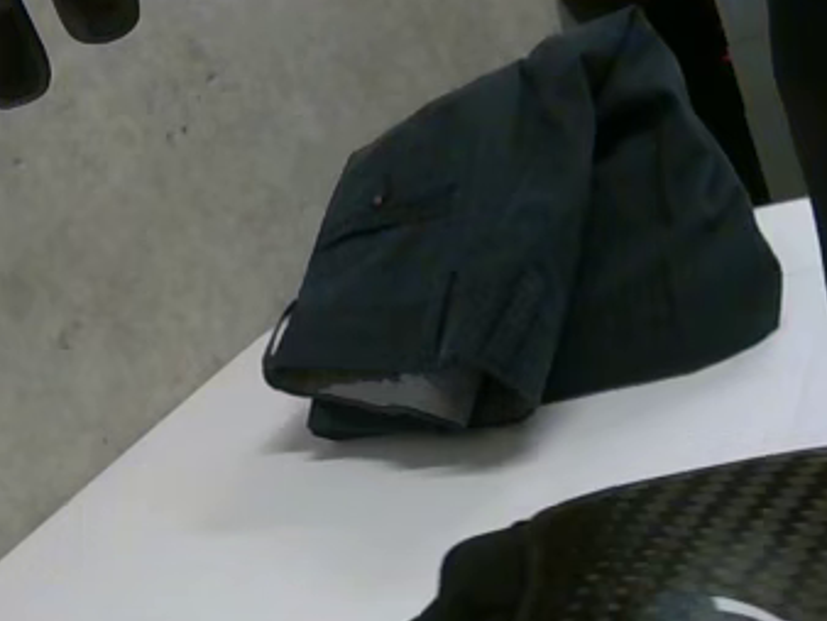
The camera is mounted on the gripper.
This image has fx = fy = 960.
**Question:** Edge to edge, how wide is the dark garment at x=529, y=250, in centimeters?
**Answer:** 19.5 centimeters

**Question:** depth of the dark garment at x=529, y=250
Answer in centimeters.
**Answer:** 50.0 centimeters

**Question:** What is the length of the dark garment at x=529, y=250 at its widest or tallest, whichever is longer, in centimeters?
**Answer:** 30.8 centimeters

